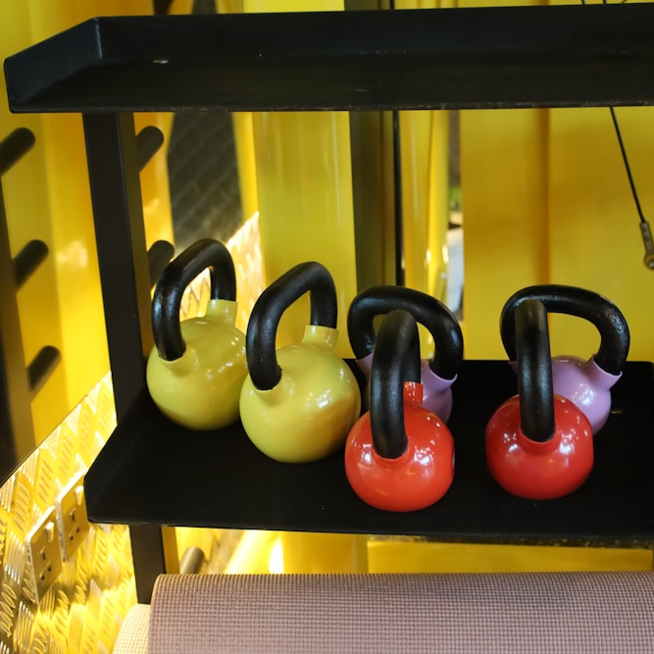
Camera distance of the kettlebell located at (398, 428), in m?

1.647 meters

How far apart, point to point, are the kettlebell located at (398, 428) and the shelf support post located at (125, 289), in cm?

36.1 centimeters

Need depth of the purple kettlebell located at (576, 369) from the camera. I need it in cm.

179.4 centimeters

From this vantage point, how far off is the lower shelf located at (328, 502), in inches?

68.7 inches

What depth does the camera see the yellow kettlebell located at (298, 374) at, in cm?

175.9 centimeters

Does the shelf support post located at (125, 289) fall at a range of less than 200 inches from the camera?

yes

